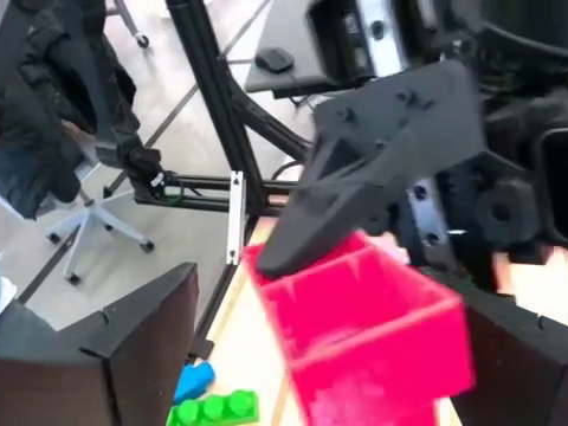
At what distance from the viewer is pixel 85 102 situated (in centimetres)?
139.4

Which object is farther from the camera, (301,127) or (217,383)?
(301,127)

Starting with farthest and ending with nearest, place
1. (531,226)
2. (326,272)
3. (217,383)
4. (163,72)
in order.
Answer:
(163,72)
(217,383)
(531,226)
(326,272)

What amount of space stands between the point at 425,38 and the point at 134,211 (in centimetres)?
216.4

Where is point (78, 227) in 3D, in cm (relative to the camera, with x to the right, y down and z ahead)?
(-110.4, 7.9, 201.6)

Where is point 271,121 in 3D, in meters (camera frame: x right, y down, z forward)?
(-0.018, -0.129, 0.544)

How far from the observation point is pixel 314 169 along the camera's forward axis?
133mm

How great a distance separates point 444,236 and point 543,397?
9.6cm

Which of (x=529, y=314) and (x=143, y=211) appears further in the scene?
(x=143, y=211)

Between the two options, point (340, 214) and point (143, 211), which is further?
point (143, 211)

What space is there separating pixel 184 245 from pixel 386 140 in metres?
1.81

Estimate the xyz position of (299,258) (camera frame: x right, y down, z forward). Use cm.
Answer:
(0.4, 1.2, 10.1)

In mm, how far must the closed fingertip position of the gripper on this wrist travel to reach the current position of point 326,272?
23

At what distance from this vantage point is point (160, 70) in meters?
3.37

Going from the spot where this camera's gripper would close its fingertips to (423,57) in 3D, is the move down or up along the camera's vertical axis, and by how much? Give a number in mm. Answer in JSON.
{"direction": "up", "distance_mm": 76}

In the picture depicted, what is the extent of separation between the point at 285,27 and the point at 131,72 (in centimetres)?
289.0

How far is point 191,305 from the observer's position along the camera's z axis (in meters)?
0.10

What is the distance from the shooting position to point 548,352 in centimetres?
6.3

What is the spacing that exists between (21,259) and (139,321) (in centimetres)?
243.4

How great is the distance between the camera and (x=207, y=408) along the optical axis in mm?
446

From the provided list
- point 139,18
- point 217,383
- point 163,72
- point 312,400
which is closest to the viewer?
point 312,400

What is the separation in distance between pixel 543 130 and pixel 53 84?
1.54m

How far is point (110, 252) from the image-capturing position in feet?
6.32

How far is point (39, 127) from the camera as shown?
122.3 centimetres

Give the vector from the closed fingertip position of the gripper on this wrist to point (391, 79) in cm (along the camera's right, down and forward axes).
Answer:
(2.9, -6.3, 1.9)

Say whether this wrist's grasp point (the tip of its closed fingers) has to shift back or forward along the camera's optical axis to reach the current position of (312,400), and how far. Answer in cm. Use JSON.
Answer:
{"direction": "back", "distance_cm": 4.4}

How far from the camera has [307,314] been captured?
8.7 centimetres
